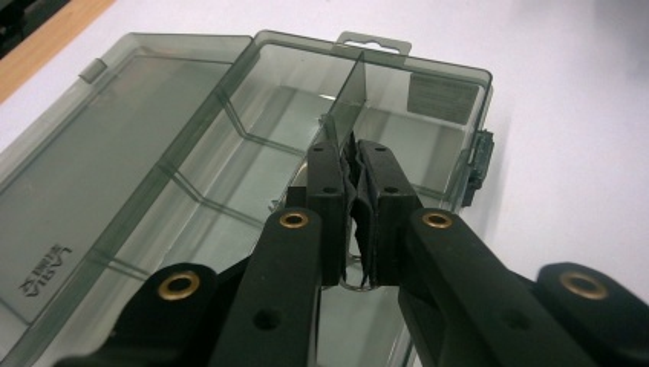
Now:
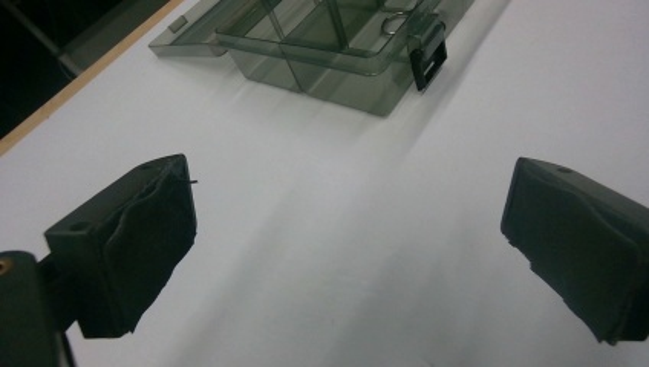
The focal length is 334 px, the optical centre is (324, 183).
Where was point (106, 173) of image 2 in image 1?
out of view
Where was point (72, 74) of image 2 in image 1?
out of view
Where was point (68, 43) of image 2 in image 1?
out of view
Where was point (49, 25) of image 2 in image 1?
out of view
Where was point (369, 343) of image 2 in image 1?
out of view
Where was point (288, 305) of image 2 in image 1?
out of view
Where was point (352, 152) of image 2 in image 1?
out of view
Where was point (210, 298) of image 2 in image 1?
out of view
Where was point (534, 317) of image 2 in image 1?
out of view
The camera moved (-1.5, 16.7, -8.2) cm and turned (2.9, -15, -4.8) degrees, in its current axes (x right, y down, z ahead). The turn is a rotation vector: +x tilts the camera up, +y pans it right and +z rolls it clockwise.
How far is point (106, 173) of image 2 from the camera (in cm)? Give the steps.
Match in image 1: out of view, so can't triangulate
Depth ~ 24.2 cm
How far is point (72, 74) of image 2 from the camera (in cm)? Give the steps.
Match in image 1: out of view, so can't triangulate
Depth ~ 136.9 cm
